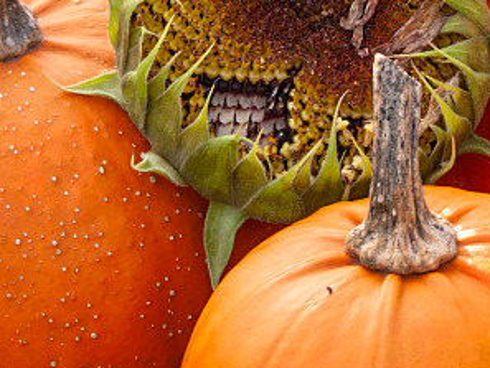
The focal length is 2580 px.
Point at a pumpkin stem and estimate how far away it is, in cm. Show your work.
Position in the image: (400, 187)
Opposite edges: (388, 56), (405, 276)
Size in the image = √((405 − 388)² + (276 − 56)²) = 221 px
Actual size ≈ 8.6 cm
Distance = focal length × actual size / size in the image = 2580 × 8.6 / 221 = 100.4 cm
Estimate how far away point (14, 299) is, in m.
1.100
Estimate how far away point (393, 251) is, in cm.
100.9
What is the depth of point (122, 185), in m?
1.110
